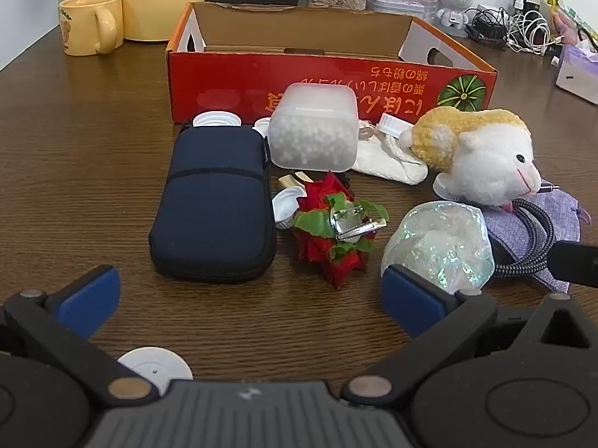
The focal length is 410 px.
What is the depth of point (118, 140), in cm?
35.2
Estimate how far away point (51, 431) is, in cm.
4.5
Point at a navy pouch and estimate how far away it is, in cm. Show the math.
Pixel: (213, 230)
Edge pixels: (159, 204), (271, 204)
Span in the image = 271 - 159 = 112 px
Physical span: about 6.8 cm
Depth = focal length * physical span / span in the image = 410 * 6.8 / 112 = 24.9 cm
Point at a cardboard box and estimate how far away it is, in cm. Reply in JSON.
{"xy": [234, 59], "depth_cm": 34.0}
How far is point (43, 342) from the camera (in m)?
0.07
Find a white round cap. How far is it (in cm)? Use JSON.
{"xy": [158, 364], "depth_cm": 15.9}
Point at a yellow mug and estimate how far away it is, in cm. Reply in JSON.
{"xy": [90, 19], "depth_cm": 51.1}
